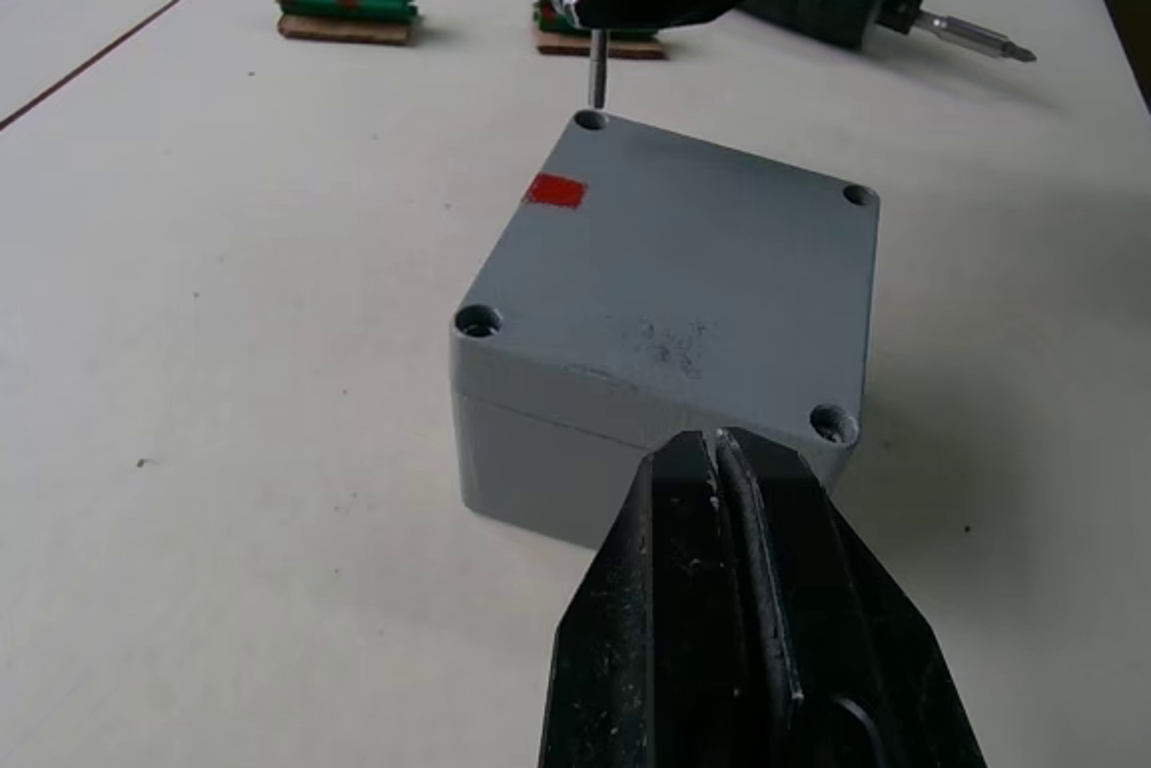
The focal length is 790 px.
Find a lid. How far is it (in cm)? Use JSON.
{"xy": [699, 256], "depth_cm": 15.1}
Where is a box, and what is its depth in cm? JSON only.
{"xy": [659, 344], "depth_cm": 13.5}
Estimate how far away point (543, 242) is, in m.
0.149
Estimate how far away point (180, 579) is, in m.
0.154
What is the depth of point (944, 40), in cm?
35.6
